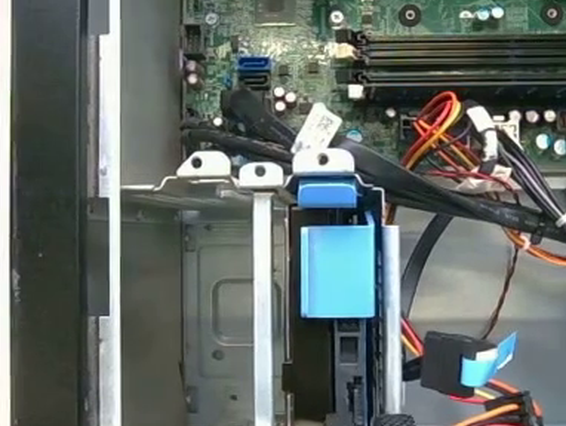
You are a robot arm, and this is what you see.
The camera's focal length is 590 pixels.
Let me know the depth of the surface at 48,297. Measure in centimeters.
It's 15.7 cm away.
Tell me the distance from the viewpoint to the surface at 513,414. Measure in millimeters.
I'd estimate 184 mm.
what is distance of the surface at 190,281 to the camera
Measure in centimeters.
That's 32.6 cm.
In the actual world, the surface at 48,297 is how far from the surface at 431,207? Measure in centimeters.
My estimate is 15.5 cm.
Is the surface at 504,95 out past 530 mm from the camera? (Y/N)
N
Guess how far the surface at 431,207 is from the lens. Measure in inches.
Estimated at 9.7 in.
